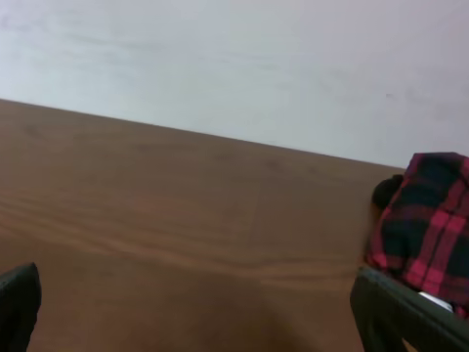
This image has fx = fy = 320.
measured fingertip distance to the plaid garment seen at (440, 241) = 0.343 m
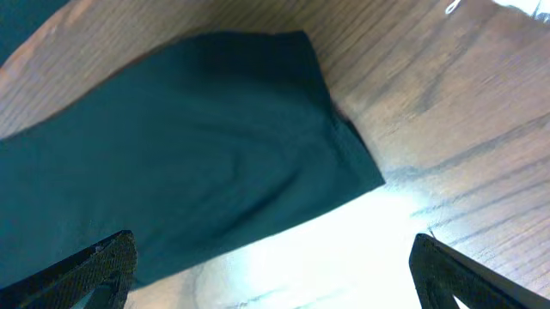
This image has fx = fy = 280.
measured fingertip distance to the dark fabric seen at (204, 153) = 0.107 m
